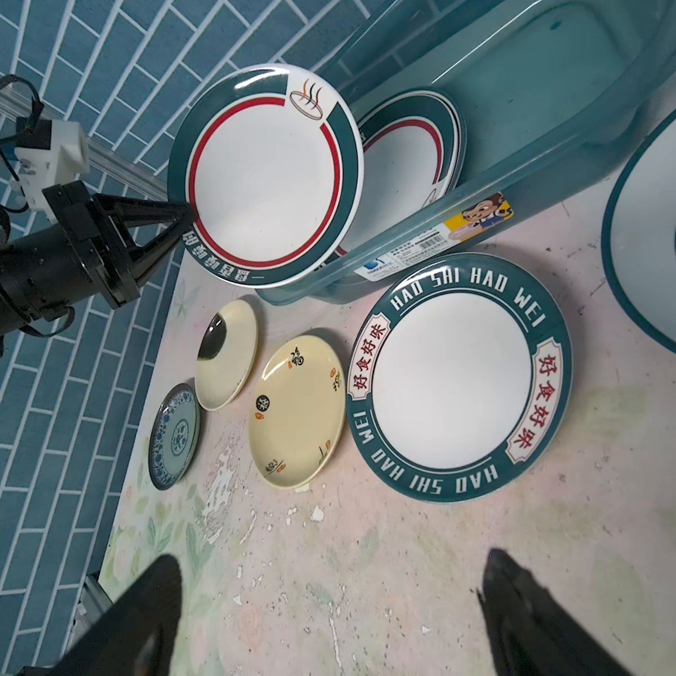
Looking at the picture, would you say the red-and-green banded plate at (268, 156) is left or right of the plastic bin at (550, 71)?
Left.
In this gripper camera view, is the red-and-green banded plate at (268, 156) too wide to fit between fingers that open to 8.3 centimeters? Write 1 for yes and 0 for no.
1
